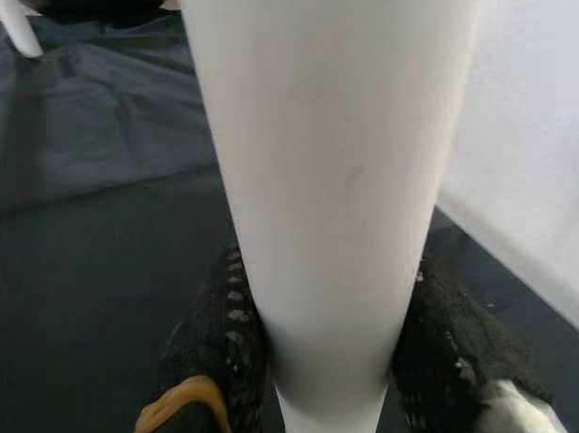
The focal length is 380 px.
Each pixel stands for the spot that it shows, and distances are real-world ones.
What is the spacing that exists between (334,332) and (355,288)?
1.1 cm

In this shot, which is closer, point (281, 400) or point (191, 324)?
point (191, 324)

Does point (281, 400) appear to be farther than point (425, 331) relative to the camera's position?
Yes

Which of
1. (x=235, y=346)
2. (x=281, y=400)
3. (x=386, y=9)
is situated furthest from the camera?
(x=281, y=400)

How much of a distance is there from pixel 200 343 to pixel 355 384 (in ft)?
0.105

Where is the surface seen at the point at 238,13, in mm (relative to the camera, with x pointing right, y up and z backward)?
(-6, 23, -42)

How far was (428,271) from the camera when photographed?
69 mm

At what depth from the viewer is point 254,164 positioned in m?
0.052

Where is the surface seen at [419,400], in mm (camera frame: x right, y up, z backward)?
(22, -31, -65)

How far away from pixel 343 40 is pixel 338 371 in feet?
0.181

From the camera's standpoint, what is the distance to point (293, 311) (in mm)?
61

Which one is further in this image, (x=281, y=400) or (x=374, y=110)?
(x=281, y=400)

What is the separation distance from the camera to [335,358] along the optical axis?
2.63 inches

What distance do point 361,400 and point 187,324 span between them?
39 millimetres

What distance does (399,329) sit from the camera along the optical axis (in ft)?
0.229

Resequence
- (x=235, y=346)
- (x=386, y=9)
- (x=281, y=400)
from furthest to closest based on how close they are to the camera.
(x=281, y=400), (x=235, y=346), (x=386, y=9)

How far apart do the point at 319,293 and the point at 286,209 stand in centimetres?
1.4

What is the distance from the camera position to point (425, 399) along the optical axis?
0.207 ft

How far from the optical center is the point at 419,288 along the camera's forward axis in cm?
6.8

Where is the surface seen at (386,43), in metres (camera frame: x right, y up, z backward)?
(0.011, 0.019, -0.042)

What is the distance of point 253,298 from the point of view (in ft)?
0.220

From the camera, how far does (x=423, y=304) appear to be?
0.066 meters
